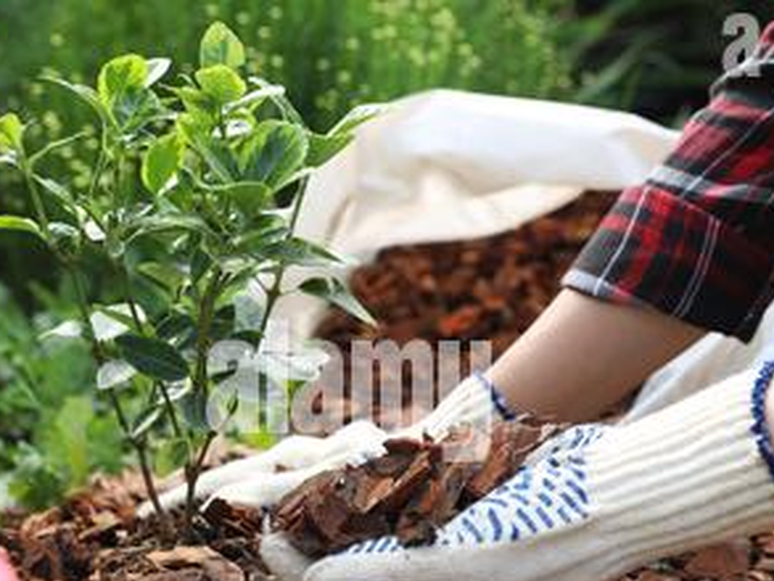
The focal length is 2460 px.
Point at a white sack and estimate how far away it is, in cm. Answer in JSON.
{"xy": [542, 175], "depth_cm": 161.9}
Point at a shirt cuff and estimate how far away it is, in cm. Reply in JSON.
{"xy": [680, 265], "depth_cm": 125.4}
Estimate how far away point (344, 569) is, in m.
1.094
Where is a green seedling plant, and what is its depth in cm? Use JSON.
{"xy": [178, 236], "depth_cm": 117.3}
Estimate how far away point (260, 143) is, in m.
1.127
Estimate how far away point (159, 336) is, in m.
1.177
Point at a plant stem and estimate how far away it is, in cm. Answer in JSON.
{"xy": [117, 405], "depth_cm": 121.4}
